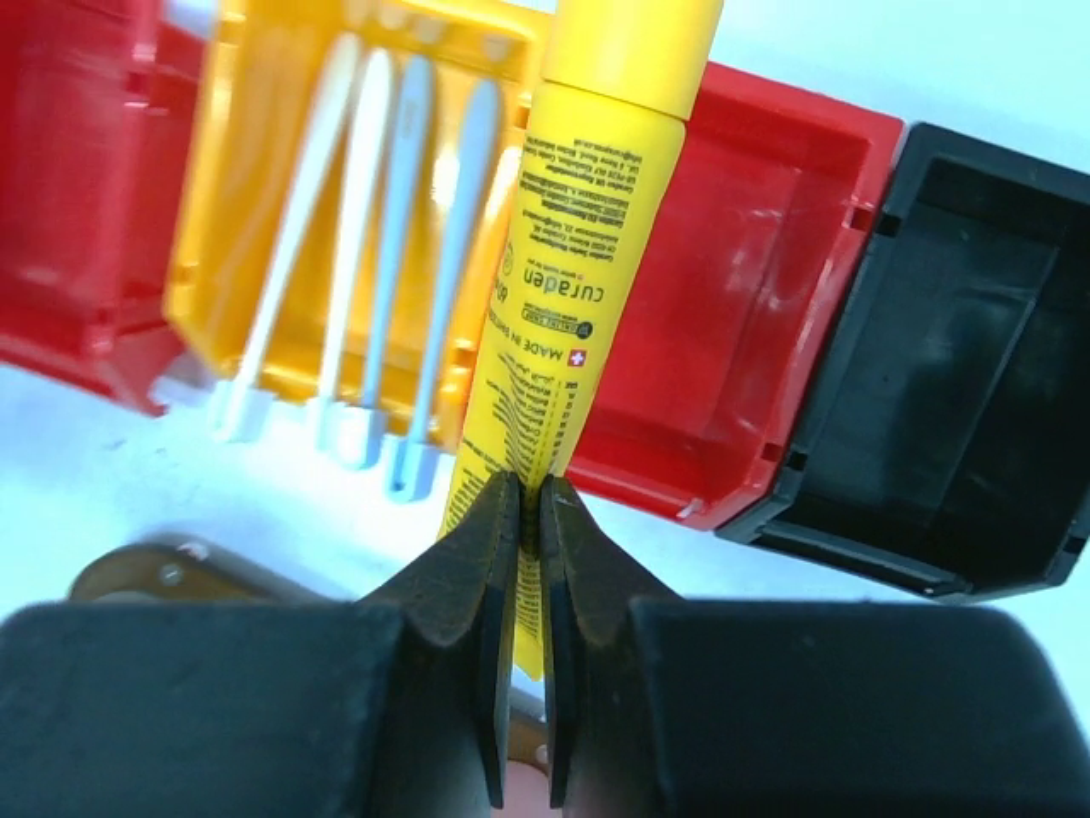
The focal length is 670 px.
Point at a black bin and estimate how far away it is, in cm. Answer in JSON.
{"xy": [932, 478], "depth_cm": 32.6}
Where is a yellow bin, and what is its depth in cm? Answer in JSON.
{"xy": [266, 51], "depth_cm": 25.1}
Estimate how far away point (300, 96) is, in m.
0.285
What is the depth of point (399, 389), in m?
0.301
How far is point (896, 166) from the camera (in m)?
0.226
